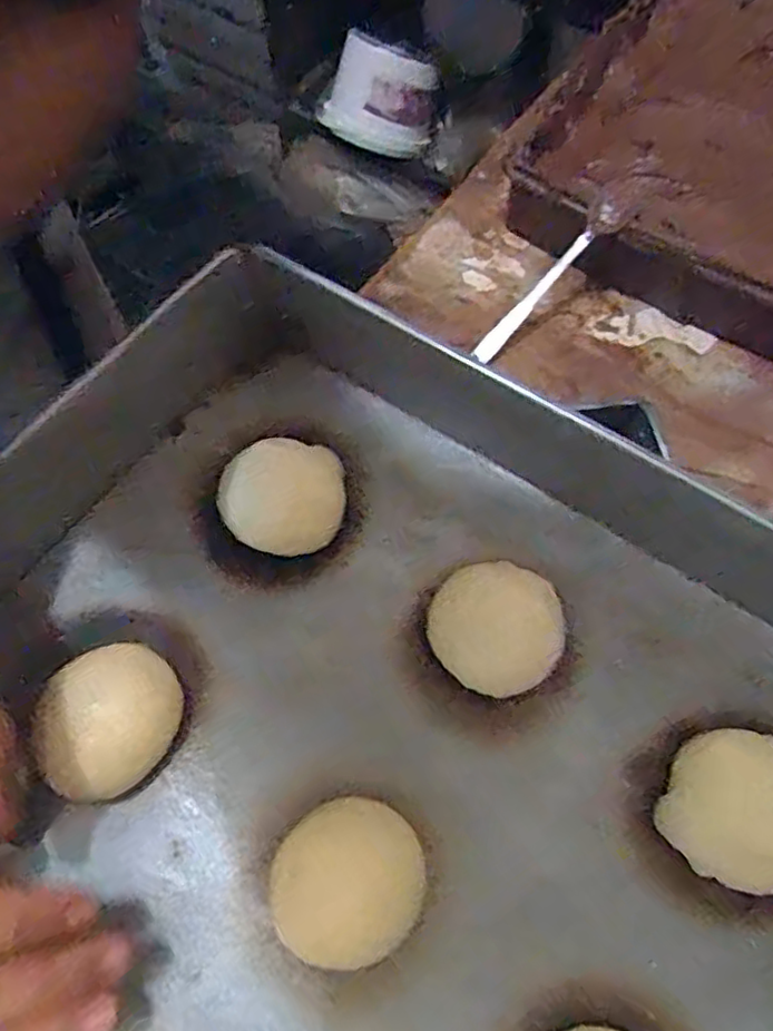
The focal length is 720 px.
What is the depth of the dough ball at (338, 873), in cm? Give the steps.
Edge pixels: (347, 796), (347, 972)
Physical span ≈ 6.9 cm
Apparent span = 972 − 796 = 176 px
Distance = focal length × physical span ÷ apparent span = 720 × 6.9 ÷ 176 = 28.2 cm
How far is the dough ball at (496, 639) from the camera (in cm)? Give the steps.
Edge pixels: (425, 630), (566, 630)
Physical span ≈ 6.2 cm
Apparent span = 566 − 425 = 141 px
Distance = focal length × physical span ÷ apparent span = 720 × 6.2 ÷ 141 = 31.7 cm
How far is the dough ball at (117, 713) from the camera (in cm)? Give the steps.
Edge pixels: (107, 644), (107, 802)
Physical span ≈ 6.5 cm
Apparent span = 802 − 644 = 158 px
Distance = focal length × physical span ÷ apparent span = 720 × 6.5 ÷ 158 = 29.6 cm
